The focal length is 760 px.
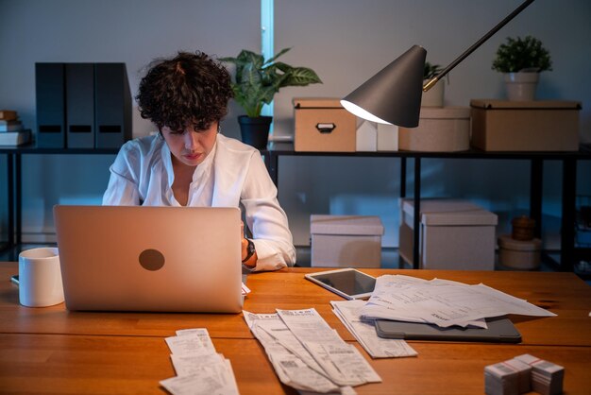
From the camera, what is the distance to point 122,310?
1687 mm

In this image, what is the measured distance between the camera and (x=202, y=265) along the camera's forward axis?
5.25 ft

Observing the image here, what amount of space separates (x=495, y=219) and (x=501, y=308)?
1846 mm

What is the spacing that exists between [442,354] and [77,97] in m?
2.56

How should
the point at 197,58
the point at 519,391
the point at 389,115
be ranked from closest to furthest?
1. the point at 519,391
2. the point at 389,115
3. the point at 197,58

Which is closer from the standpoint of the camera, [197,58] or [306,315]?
[306,315]

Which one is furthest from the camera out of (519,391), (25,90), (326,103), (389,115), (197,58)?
(25,90)

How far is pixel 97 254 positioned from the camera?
5.30ft

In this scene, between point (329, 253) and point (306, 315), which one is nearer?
point (306, 315)

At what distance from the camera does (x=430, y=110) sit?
3475mm

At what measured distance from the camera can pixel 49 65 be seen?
11.5 feet

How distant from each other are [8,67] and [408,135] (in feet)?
7.02

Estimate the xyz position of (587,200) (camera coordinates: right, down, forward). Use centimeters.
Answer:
(159, 2, 414)

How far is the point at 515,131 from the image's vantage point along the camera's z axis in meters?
3.49

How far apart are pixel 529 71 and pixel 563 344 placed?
2.32m

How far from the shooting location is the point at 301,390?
129cm

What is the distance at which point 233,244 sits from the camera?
62.7 inches

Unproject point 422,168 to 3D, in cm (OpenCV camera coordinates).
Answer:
(69, -16, 414)

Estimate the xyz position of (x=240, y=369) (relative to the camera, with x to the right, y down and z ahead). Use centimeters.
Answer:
(-10, 31, 138)

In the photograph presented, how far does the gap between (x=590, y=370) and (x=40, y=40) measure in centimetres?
341

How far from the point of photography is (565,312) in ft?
5.71

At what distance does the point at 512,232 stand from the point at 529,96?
2.35ft
